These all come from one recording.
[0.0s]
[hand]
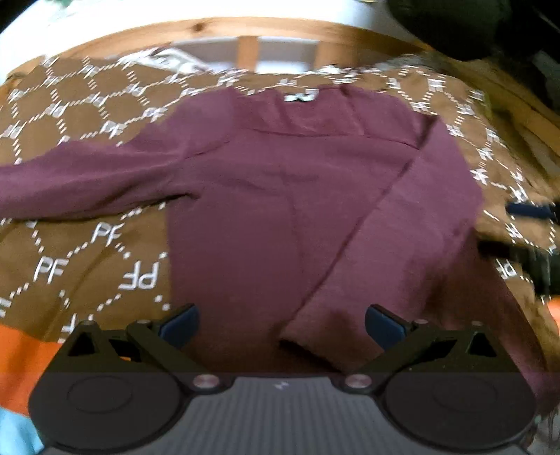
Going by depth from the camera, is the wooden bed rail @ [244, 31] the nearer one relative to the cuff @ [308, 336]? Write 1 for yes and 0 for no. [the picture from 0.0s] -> 0
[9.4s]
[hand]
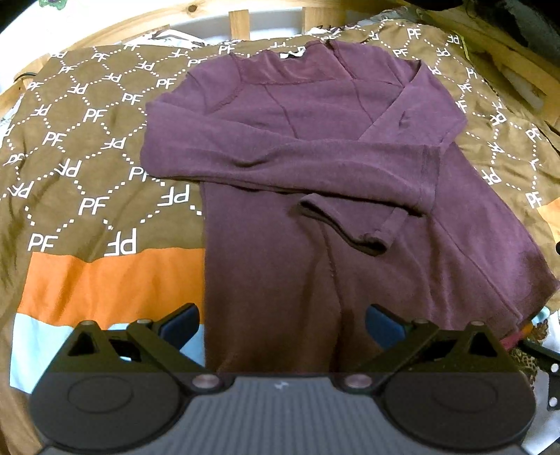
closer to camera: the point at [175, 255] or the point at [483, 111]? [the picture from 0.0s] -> point at [175, 255]
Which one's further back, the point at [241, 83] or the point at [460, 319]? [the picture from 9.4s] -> point at [241, 83]
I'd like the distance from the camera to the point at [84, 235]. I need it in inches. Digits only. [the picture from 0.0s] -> 8.1
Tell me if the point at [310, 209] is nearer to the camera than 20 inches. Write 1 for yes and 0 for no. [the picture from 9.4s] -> 1
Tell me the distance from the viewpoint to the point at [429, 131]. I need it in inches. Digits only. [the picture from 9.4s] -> 11.7
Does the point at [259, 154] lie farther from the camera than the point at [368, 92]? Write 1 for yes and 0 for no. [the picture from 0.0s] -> 0
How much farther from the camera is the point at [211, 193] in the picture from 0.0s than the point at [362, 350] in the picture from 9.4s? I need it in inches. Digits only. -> 3.8
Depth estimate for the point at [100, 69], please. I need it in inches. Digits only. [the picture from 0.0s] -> 11.1
